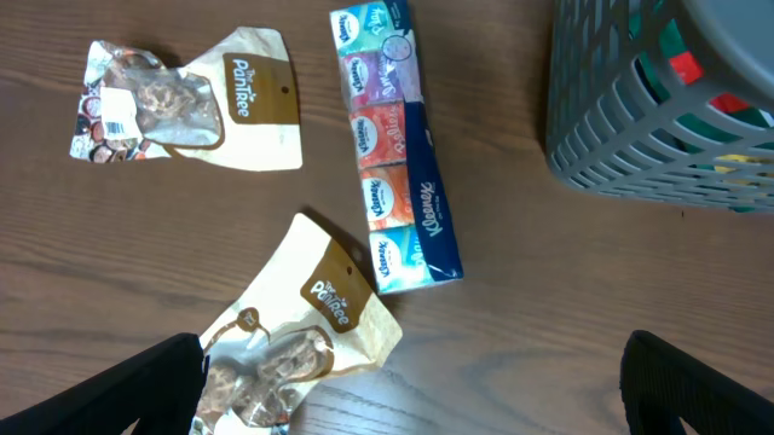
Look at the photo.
estimated depth of the beige snack pouch @ (307, 331) ... 343 mm
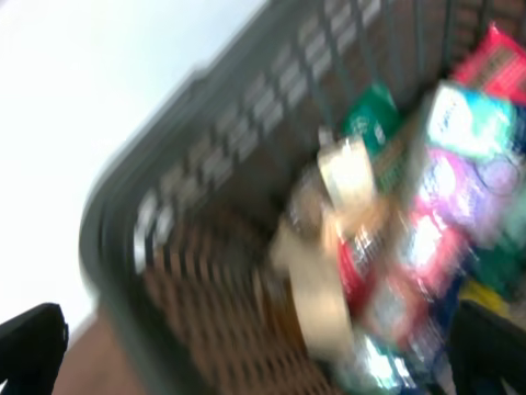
estimated depth of the snack pouch @ (500, 70) ... 322 mm
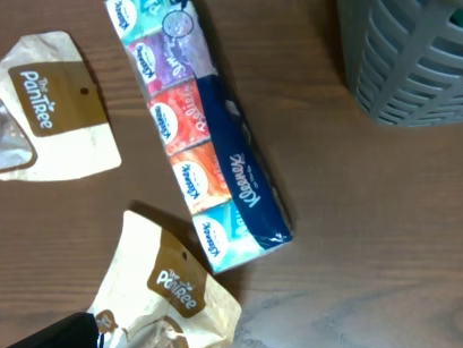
estimated depth of the long Kleenex tissue pack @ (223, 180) ... 305 mm
